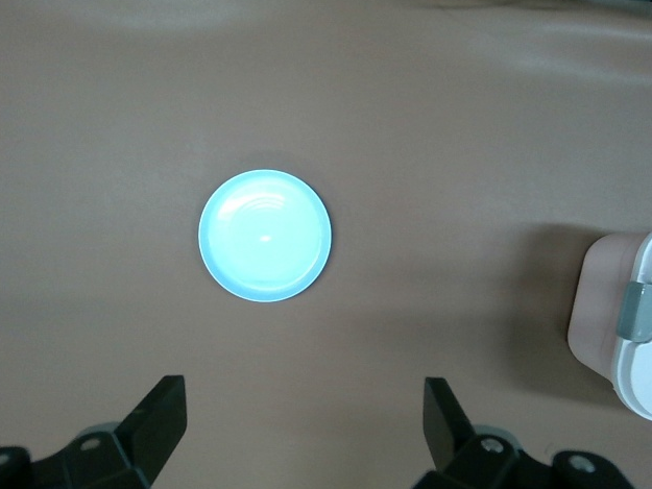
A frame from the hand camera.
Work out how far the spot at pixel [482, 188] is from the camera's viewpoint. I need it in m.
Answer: ~0.585 meters
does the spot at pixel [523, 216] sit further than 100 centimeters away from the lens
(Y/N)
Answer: N
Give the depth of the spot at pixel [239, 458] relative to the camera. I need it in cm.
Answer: ~59.8 centimeters
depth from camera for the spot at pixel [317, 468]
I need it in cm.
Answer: ~60.0 centimeters
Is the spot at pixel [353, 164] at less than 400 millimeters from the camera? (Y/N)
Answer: N
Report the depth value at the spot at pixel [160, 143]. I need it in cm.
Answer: ~57.9 centimeters
